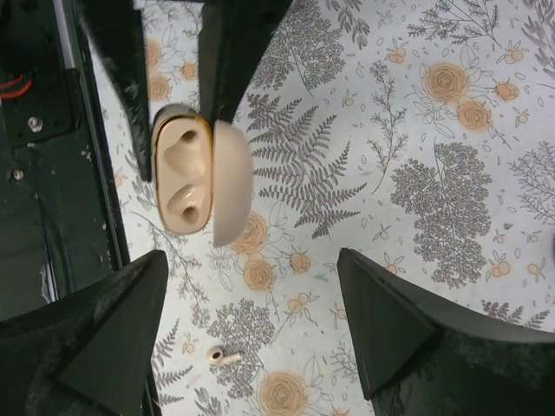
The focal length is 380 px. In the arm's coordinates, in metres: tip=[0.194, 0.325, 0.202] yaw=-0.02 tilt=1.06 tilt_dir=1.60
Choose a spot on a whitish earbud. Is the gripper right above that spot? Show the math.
Whitish earbud: at (220, 357)
Spot straight below the gripper: (273, 272)
Gap right in the picture ≈ -0.048 m
Gap up in the picture ≈ -0.074 m
Picture right, in the arm's axes = (cos(yaw), sin(yaw)) = (cos(-0.02), sin(-0.02)) = (1.000, -0.020)
Picture up, in the arm's axes = (-sin(yaw), cos(yaw)) = (0.020, 1.000)
Move = gap right × picture right + gap up × picture up = -0.048 × (1.000, -0.020) + (-0.074) × (0.020, 1.000) = (-0.049, -0.073) m
Goal = tip + move = (0.194, 0.325) + (-0.049, -0.073) = (0.145, 0.252) m
Distance to move = √((-0.049)² + (-0.073)²) = 0.088 m
Lined up (within 0.02 m)? 0.088 ≥ 0.02, so no
